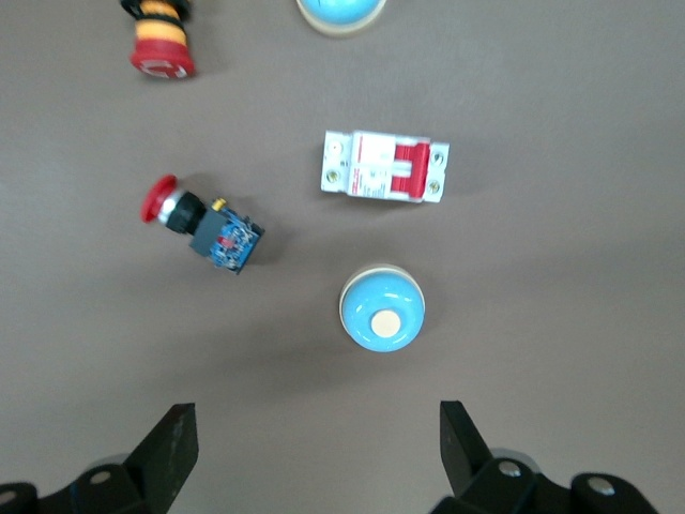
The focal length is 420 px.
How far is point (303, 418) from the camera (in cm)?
34.1
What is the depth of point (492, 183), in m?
0.301
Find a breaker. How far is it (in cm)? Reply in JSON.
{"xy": [384, 167], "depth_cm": 23.5}
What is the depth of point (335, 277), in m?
0.317
